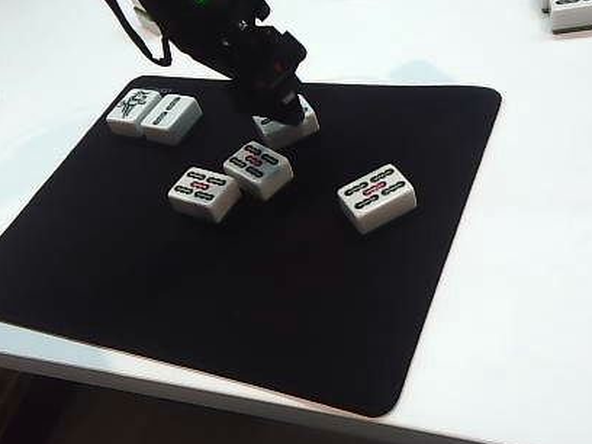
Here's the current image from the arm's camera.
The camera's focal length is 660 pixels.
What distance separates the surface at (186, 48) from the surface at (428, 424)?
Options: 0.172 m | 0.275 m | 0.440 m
0.275 m
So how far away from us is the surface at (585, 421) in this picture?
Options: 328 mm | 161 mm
328 mm
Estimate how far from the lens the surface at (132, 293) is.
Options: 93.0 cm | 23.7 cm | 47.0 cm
47.0 cm
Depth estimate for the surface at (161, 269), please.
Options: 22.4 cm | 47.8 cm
47.8 cm
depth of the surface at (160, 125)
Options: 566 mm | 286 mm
566 mm
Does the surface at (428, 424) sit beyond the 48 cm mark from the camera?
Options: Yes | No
No
